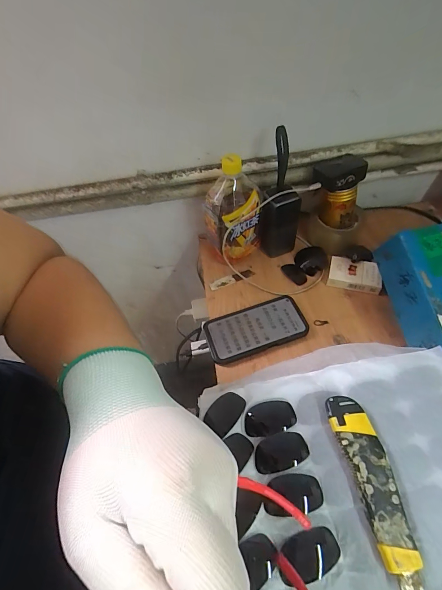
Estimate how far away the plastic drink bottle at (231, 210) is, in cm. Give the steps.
Edge pixels: (237, 154), (227, 257)
Actual size across the view ~ 17.7 cm
Size in the image = sqrt((237 - 227)**2 + (257 - 154)**2) = 103 px
Focal length ~ 320 px
Depth = focal length * actual size / size in the image = 320 * 17.7 / 103 = 55.0 cm
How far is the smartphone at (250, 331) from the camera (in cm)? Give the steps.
Edge pixels: (208, 345), (302, 314)
Actual size across the view ~ 16.5 cm
Size in the image = sqrt((302 - 208)**2 + (345 - 314)**2) = 99 px
Depth = focal length * actual size / size in the image = 320 * 16.5 / 99 = 53.3 cm
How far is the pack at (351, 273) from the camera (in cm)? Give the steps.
Edge pixels: (328, 271), (381, 280)
Actual size across the view ~ 9.6 cm
Size in the image = sqrt((381 - 328)**2 + (280 - 271)**2) = 54 px
Depth = focal length * actual size / size in the image = 320 * 9.6 / 54 = 56.9 cm
